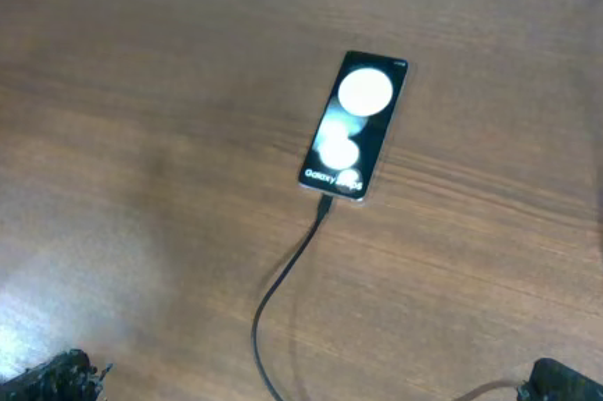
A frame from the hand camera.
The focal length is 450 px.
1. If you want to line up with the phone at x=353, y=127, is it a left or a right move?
Right, as far as I can tell.
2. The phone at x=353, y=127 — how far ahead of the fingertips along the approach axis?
Around 39.3 cm forward.
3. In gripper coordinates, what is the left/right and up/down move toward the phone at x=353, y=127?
Move 3.8 cm right and 4.4 cm down.
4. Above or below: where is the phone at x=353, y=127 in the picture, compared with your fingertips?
The phone at x=353, y=127 appears above the fingertips in the picture.
